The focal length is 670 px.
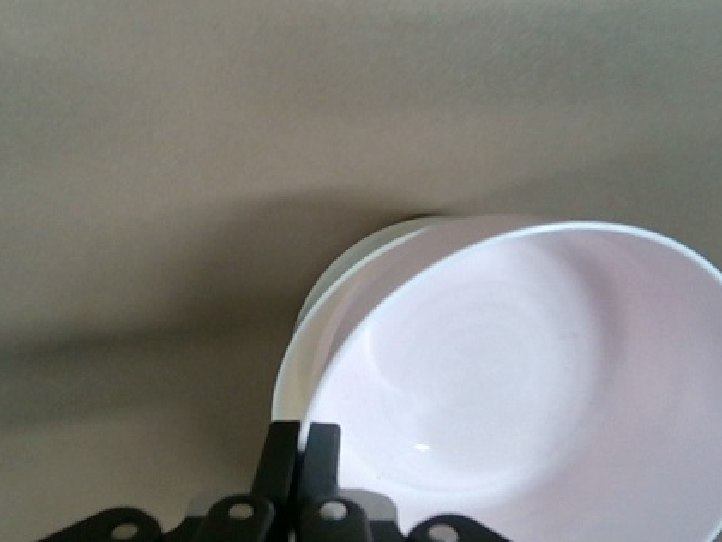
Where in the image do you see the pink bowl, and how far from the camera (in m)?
[554, 403], 0.221 m

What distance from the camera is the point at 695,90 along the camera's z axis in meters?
0.232

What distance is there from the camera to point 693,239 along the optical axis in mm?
251

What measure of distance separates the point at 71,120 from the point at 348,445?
131 mm

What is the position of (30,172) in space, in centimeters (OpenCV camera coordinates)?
(-9.9, -3.0, 19.5)

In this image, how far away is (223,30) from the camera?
0.193m

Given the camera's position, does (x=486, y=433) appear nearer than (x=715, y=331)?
No

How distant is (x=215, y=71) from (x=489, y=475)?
15.7cm

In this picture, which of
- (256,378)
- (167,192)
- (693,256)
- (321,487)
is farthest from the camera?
(256,378)

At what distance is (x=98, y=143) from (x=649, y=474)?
0.189m

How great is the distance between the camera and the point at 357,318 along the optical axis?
0.157m

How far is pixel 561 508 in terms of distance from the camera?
209 mm

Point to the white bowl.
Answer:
[340,290]

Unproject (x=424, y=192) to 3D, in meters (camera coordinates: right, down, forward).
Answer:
(0.021, -0.026, 0.222)

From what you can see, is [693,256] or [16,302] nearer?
[693,256]

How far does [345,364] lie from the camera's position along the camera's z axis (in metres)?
0.211

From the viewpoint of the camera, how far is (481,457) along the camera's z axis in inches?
8.85

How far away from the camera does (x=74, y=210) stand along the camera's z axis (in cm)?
20.1

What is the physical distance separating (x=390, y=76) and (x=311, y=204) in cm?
4.8
